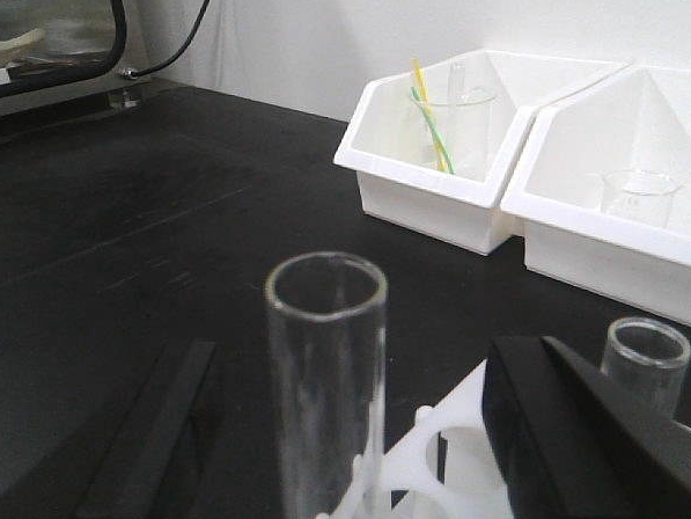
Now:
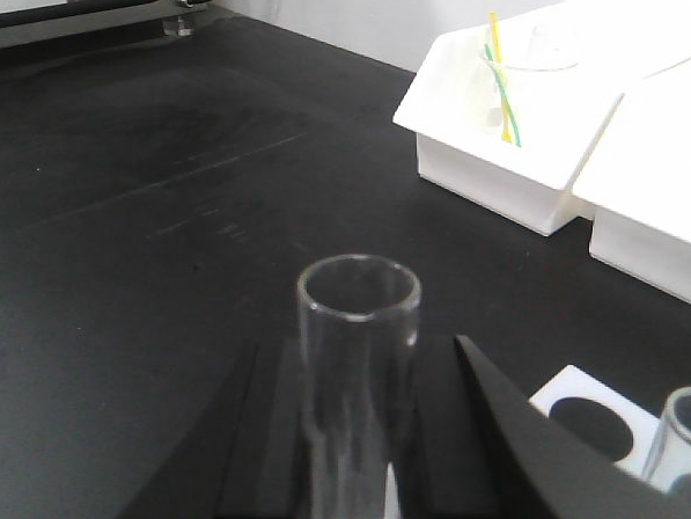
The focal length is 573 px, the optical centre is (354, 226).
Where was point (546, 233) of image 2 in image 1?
[485, 252]
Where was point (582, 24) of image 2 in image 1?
[500, 66]
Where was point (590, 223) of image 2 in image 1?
[523, 238]
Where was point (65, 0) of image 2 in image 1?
[8, 80]
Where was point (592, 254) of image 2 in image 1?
[527, 266]
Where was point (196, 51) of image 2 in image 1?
[142, 120]
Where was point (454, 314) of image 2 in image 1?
[404, 333]
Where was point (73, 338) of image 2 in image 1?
[24, 393]
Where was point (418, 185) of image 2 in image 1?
[364, 222]
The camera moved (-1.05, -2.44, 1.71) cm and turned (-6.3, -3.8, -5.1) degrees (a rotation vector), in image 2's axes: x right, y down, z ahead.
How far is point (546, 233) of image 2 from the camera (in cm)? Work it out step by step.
Same point in image 1: (485, 252)
Lens distortion: small
Without the rotation = (485, 252) rotated by (6.3, 3.8, 5.1) degrees = (526, 202)
Shift in y = 202 - 233 = -31 px
Pixels from centre = 202 - 226 = -24 px
Depth = (focal length * move down - pixels from centre * move ahead) / shift = (573 * (-2.44) - (-24) * 1.71) / (-31) = (-1398.12 - (-41.04)) / (-31) = -1357.08 / (-31) = 43.8 cm
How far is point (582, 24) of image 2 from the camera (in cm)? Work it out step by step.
Same point in image 1: (500, 66)
Lens distortion: small
Without the rotation = (500, 66) rotated by (6.3, 3.8, 5.1) degrees = (565, 8)
Shift in x = 565 - 582 = -17 px
Pixels from centre = 565 - 354 = 211 px
Depth = (focal length * move right - pixels from centre * move ahead) / shift = (573 * (-1.05) - 211 * 1.71) / (-17) = (-601.65 - 360.81) / (-17) = -962.46 / (-17) = 56.6 cm
